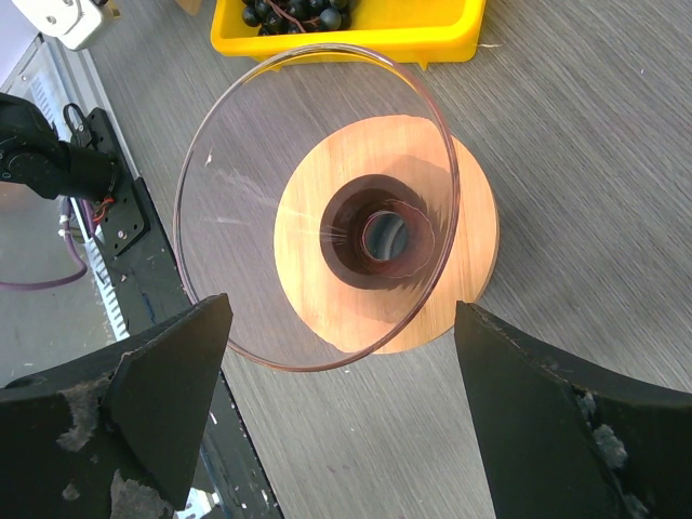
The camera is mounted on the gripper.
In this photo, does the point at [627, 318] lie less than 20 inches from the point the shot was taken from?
Yes
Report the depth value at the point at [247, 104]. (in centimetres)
I'd say 17.0 centimetres.
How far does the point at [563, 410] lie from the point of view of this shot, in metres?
0.075 metres.
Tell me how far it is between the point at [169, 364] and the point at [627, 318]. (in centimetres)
It comes to 29.1 centimetres.
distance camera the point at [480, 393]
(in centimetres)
The depth is 12.1 centimetres.
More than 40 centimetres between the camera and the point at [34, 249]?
Yes
